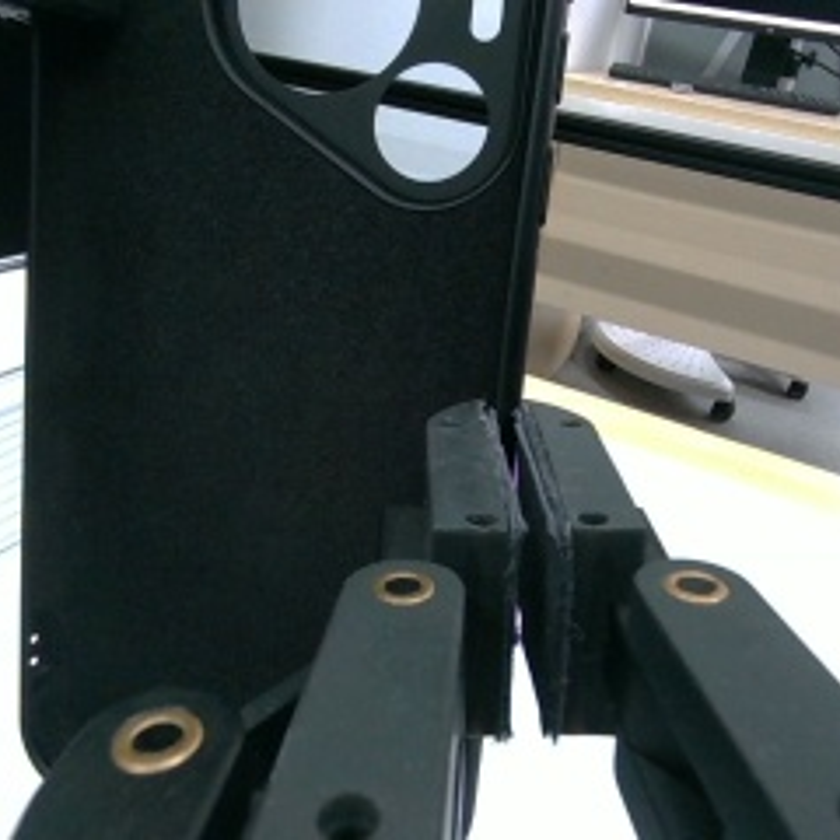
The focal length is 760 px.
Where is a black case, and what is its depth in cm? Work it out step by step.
Pixel: (281, 288)
Edges: (29, 380), (519, 388)
Size in pixels = sqrt((519 - 29)^2 + (388 - 380)^2) = 490 px
Real size ≈ 9.2 cm
Distance from the camera = focal length * real size / size in pixels = 760 * 9.2 / 490 = 14.3 cm
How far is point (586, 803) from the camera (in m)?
0.23
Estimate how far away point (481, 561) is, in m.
0.08
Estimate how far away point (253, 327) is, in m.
0.14
